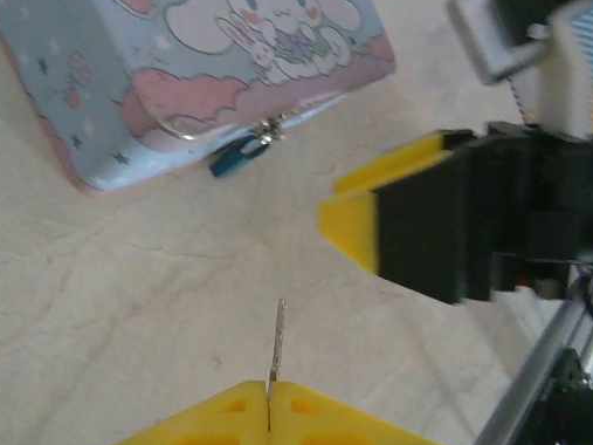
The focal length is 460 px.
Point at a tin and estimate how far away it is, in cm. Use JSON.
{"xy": [132, 57], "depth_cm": 14.3}
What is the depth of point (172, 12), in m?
0.16
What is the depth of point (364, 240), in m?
0.18
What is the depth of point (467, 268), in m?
0.18
